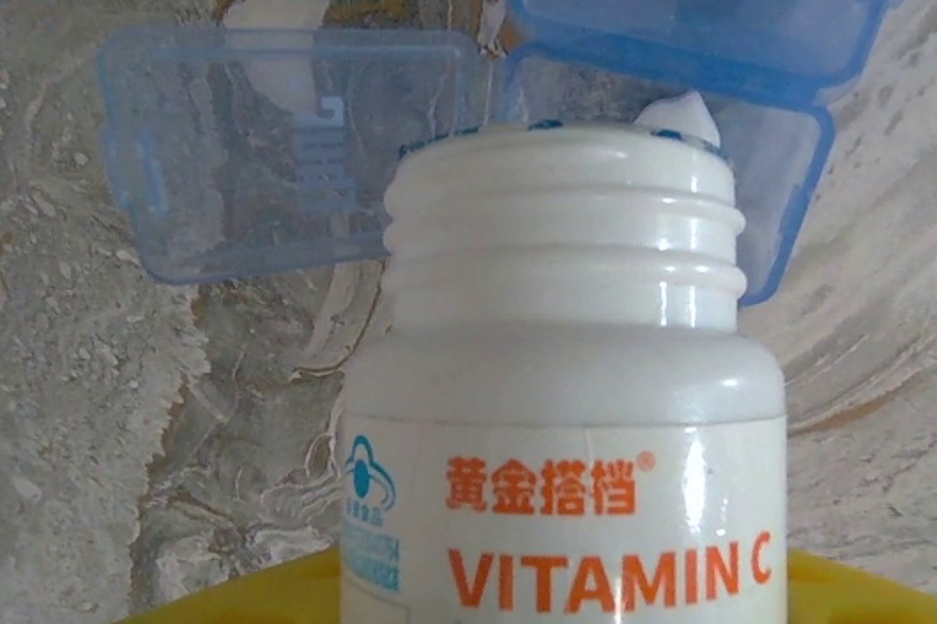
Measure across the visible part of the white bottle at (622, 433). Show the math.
Real size ≈ 4.4 cm
Edges: (340, 433), (784, 433)
Size in the image = 784 - 340 = 444 px
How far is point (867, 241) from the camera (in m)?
0.103
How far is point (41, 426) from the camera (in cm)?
18.9
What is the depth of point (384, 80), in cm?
10.9
